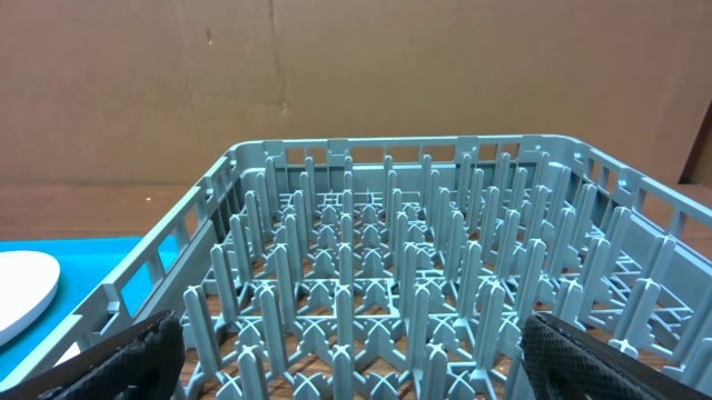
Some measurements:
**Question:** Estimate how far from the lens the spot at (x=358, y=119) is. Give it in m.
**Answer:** Estimated at 0.595 m.

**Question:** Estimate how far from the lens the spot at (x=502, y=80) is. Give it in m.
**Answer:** Estimated at 0.563 m.

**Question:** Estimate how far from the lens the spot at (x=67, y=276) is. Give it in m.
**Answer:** Estimated at 0.412 m.

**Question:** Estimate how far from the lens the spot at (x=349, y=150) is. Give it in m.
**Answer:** Estimated at 0.535 m.

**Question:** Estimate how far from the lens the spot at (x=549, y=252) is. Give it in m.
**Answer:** Estimated at 0.400 m.

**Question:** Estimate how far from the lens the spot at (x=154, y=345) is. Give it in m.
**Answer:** Estimated at 0.082 m.

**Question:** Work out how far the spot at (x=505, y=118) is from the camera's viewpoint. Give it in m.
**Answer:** About 0.588 m from the camera.

